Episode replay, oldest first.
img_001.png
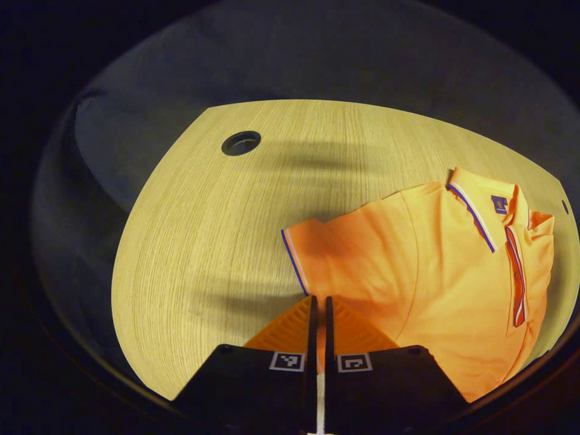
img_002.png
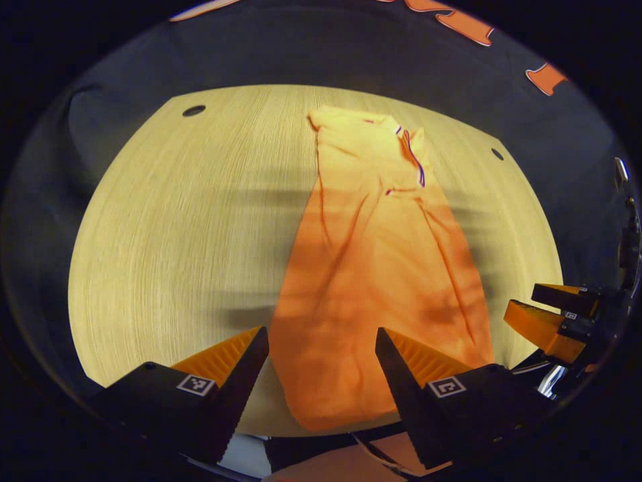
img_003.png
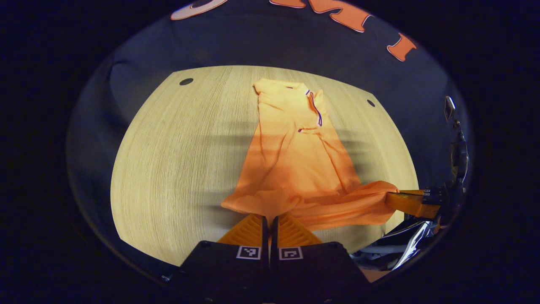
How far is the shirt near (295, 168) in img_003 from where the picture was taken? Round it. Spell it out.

Twenty-six centimetres

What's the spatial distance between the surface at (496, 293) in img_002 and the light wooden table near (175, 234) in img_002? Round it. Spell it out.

Forty-nine centimetres

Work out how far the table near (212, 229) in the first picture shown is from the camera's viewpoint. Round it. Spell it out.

Nineteen centimetres

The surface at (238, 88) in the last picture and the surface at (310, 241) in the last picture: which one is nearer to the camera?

The surface at (310, 241) in the last picture

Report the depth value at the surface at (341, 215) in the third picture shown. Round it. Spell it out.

Eighteen centimetres

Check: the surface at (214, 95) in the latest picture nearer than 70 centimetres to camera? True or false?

True

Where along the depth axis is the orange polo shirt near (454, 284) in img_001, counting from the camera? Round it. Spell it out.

Twelve centimetres

